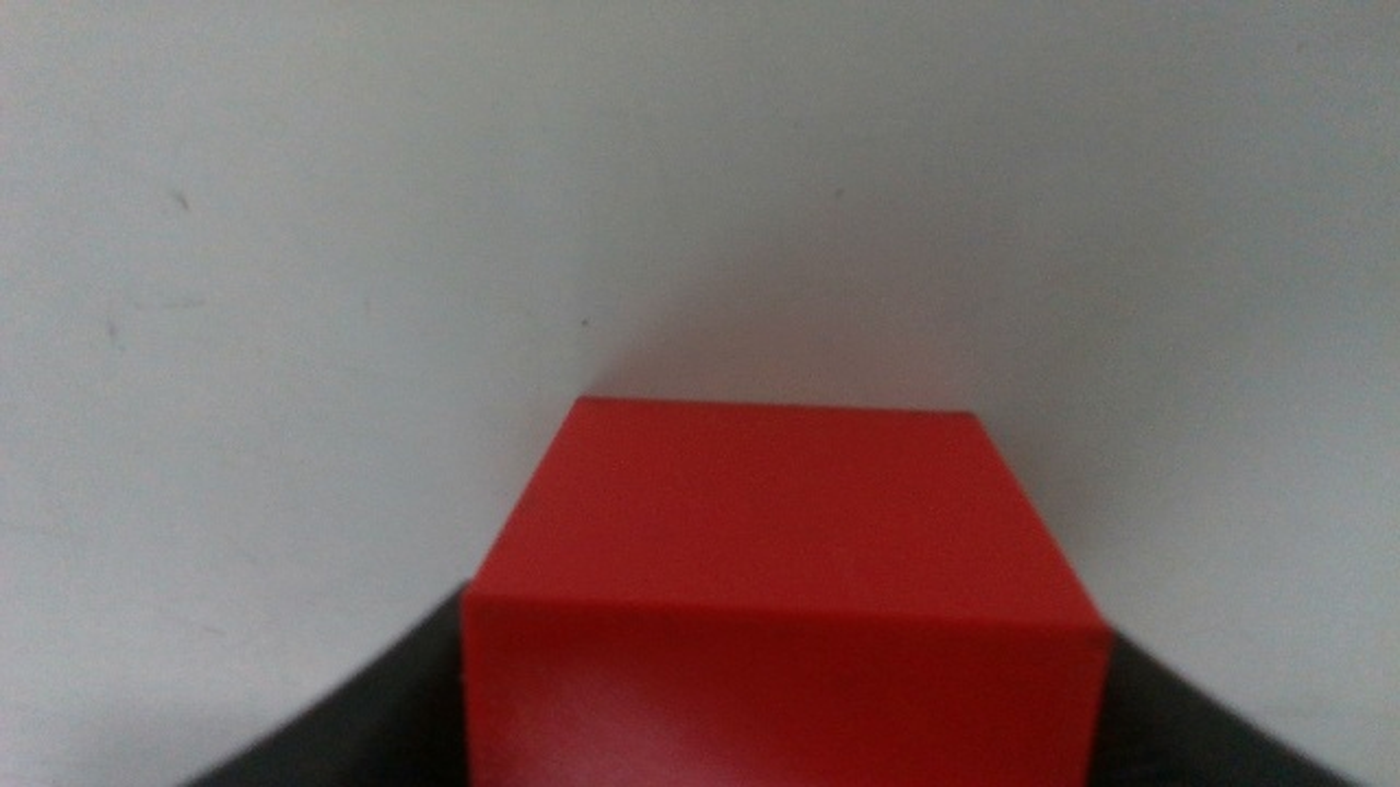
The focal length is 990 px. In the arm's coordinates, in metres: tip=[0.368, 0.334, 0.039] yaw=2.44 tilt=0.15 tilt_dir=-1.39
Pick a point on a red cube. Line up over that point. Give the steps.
Red cube: at (779, 608)
Spot straight below the gripper: (765, 587)
Gap right in the picture ≈ 0.003 m
Gap up in the picture ≈ 0.021 m, ignoring height (the point only appears below the landing spot because of the viewpoint)
Picture right, in the arm's axes = (cos(yaw), sin(yaw)) = (cos(2.44), sin(2.44)) = (-0.764, 0.645)
Picture up, in the arm's axes = (-sin(yaw), cos(yaw)) = (-0.645, -0.764)
Move = gap right × picture right + gap up × picture up = 0.003 × (-0.764, 0.645) + 0.021 × (-0.645, -0.764) = (-0.016, -0.014) m
Goal = tip + move = (0.368, 0.334) + (-0.016, -0.014) = (0.352, 0.320) m
Length of the move = √((-0.016)² + (-0.014)²) = 0.021 m
Already lined up (within 0.02 m)? 0.021 ≥ 0.02, so no
